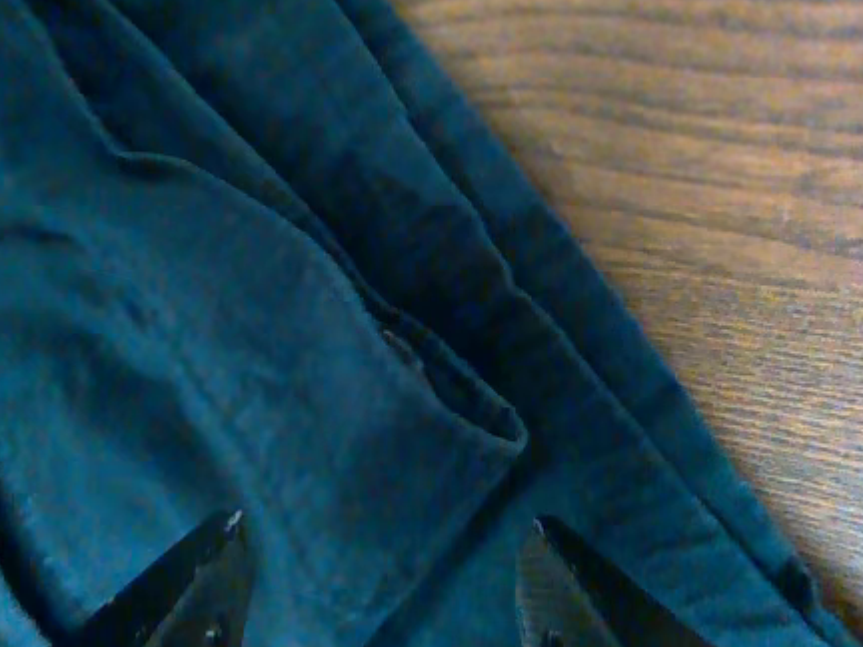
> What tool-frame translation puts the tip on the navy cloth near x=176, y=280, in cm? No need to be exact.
4 centimetres left; 2 centimetres up; 5 centimetres forward
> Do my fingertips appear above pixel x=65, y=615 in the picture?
yes
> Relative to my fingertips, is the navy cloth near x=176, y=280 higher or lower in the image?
higher
